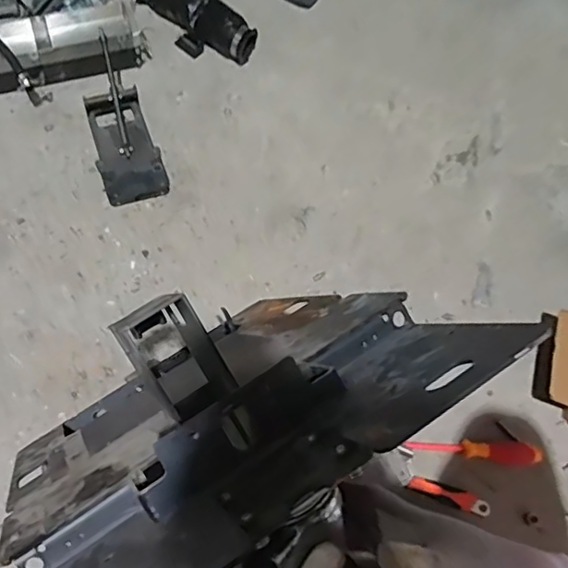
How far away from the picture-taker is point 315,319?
0.63 metres

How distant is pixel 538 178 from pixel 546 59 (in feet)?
0.88

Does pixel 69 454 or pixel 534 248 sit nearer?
pixel 69 454

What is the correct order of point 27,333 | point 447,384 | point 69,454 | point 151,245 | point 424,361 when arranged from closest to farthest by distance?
point 447,384 < point 424,361 < point 69,454 < point 27,333 < point 151,245

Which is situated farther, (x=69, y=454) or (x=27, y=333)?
(x=27, y=333)

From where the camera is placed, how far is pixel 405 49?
119.5cm

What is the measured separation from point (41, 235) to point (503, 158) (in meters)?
0.85

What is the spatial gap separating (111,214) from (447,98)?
0.68m

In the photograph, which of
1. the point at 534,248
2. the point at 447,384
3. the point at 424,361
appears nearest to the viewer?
the point at 447,384

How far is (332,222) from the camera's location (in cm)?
102.6

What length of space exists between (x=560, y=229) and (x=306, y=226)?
44.6 cm

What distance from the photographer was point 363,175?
1080 millimetres

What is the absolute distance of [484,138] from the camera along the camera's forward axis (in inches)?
45.64

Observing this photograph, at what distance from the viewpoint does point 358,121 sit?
113.1 cm

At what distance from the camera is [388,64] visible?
1181 millimetres

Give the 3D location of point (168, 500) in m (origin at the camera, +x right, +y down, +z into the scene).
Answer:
(-0.086, 0.161, 0.395)

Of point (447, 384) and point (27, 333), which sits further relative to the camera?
point (27, 333)

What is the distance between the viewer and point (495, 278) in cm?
103.6

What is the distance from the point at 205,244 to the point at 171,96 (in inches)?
12.07

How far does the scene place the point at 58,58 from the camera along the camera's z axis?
3.269 feet

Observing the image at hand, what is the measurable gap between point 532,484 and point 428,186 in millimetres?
530

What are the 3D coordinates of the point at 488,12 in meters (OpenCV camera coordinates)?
(0.388, -0.532, 1.262)

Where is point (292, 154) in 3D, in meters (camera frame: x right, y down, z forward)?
(0.005, -0.232, 1.074)
